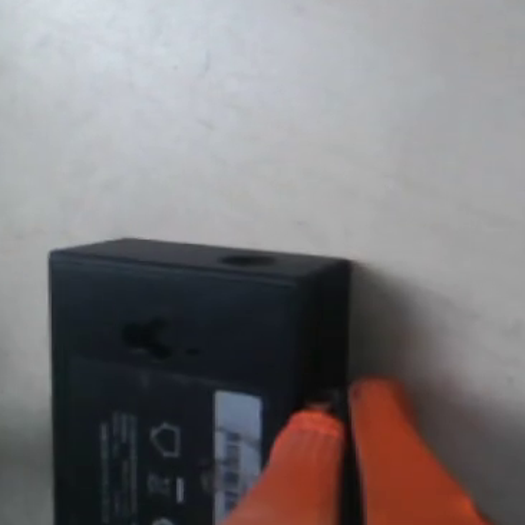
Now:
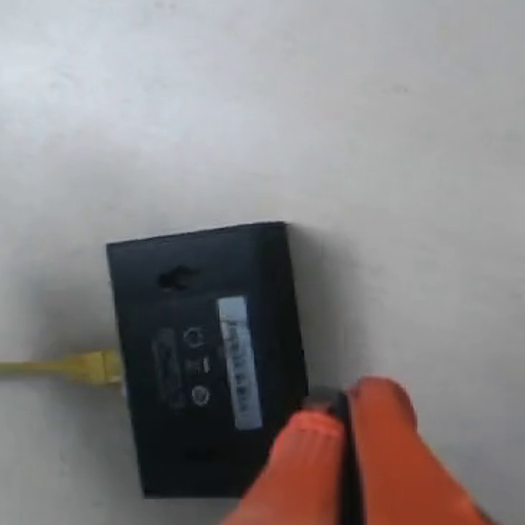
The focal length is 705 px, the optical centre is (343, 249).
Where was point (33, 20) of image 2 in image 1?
out of view
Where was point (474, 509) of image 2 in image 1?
on the gripper
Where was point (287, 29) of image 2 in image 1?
out of view
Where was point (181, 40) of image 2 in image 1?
out of view
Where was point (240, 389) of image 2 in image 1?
out of view
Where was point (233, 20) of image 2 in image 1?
out of view
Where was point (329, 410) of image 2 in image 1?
on the gripper
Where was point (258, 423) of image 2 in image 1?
out of view
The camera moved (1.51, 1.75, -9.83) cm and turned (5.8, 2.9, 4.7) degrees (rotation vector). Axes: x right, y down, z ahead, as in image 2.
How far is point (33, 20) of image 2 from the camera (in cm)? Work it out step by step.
In image 1: out of view, so can't triangulate
Depth: about 26.5 cm
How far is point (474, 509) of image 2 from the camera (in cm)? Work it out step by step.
In image 1: it moves with the camera, so can't triangulate
Depth: about 8.0 cm
